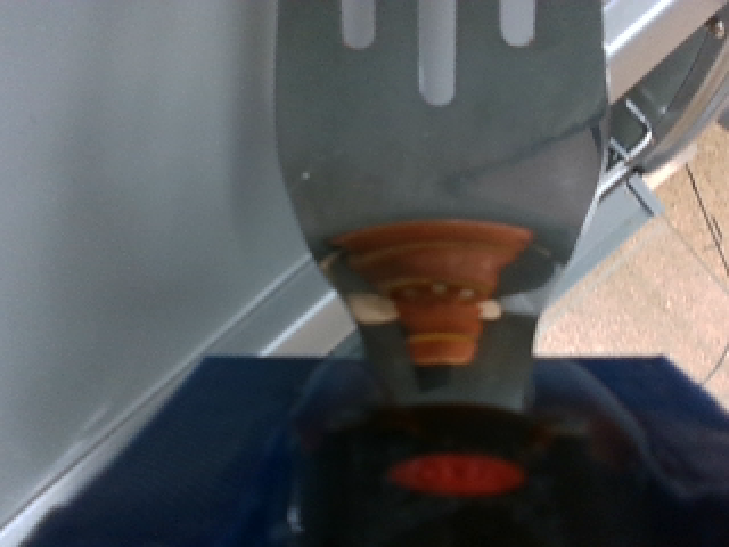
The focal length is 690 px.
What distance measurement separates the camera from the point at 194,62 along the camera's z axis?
0.470ft

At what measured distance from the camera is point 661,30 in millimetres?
153

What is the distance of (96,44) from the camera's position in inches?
5.68

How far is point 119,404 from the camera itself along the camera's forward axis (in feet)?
0.457

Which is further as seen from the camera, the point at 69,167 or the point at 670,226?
the point at 670,226

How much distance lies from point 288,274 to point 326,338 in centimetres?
1.9

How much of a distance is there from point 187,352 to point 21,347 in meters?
0.033

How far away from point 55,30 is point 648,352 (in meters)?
0.332

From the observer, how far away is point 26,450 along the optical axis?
13.9 centimetres

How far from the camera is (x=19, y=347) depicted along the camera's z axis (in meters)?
0.140

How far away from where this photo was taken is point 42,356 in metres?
0.140

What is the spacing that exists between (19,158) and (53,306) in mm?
31

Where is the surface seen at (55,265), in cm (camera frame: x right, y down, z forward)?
(-6.4, -0.1, 14.1)

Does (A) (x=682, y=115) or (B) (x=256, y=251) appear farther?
(A) (x=682, y=115)

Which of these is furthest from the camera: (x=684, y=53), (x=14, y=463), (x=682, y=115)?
(x=682, y=115)

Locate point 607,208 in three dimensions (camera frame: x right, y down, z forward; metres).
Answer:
(0.104, -0.029, 0.317)

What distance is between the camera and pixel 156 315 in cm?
14.0

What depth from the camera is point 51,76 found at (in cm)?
14.4

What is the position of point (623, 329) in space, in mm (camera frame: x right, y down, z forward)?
(135, 31, 383)

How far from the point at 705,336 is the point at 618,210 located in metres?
0.112

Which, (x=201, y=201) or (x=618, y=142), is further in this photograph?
(x=618, y=142)

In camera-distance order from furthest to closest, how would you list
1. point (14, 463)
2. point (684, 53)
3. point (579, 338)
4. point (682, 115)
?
point (579, 338) > point (682, 115) > point (684, 53) > point (14, 463)

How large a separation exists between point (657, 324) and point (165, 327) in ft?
1.024
